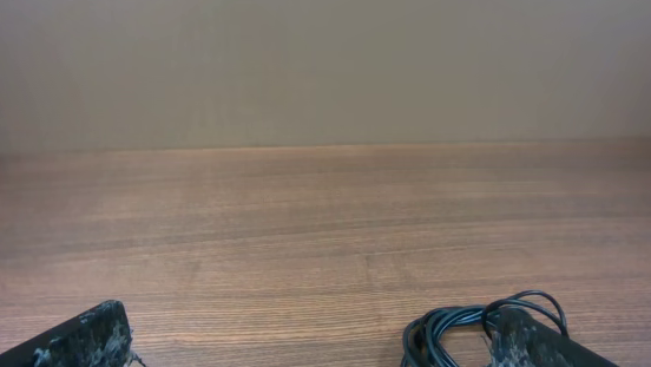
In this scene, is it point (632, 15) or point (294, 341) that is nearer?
point (294, 341)

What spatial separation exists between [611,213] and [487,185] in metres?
0.14

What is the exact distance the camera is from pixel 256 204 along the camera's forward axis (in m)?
0.47

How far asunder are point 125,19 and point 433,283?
51.4cm

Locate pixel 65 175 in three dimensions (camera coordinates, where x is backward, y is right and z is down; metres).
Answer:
(-0.526, -0.367, -0.012)

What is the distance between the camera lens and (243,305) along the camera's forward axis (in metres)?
0.32

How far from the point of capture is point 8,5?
493 millimetres

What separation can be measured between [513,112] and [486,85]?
0.07 metres

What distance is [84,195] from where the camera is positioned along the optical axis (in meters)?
0.48

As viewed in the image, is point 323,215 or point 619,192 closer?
point 323,215

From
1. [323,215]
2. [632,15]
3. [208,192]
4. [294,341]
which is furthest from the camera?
[632,15]

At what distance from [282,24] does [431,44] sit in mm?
219

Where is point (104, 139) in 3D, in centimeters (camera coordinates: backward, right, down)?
(-59.4, -34.9, -6.9)

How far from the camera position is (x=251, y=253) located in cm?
38.5

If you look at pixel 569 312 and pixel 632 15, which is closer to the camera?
pixel 569 312

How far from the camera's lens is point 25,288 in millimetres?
335

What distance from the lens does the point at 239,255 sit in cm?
38.2

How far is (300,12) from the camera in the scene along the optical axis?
20.93 inches

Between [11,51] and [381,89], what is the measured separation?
53.1 centimetres

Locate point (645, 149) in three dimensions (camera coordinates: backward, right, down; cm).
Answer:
(-63.6, 52.7, -5.6)

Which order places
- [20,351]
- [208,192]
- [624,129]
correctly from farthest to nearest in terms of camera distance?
[624,129] > [208,192] > [20,351]

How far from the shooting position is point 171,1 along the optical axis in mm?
510

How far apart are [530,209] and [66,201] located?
570 mm
